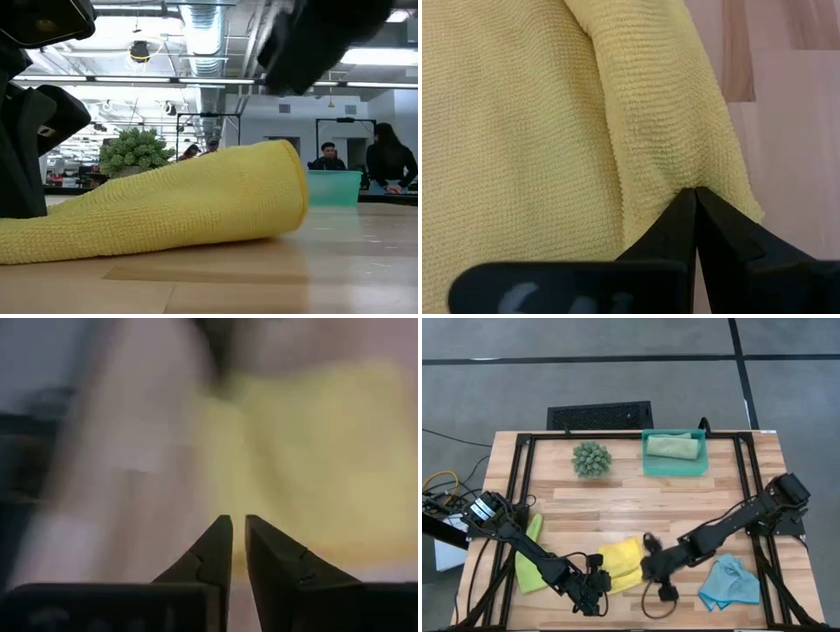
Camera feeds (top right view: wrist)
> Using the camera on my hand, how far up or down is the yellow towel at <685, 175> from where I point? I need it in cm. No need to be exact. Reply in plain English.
Approximately 1cm up.
